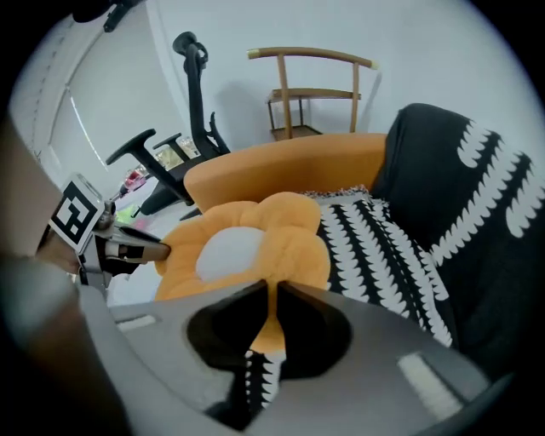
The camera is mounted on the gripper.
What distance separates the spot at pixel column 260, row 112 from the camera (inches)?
~31.4 in

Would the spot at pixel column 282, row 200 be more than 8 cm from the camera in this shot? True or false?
true

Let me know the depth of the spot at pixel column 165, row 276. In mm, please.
~152 mm

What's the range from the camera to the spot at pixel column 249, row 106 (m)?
~0.765 m

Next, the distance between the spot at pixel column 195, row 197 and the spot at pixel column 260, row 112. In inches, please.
~34.6 in

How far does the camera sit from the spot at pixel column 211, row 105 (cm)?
~73.2 cm

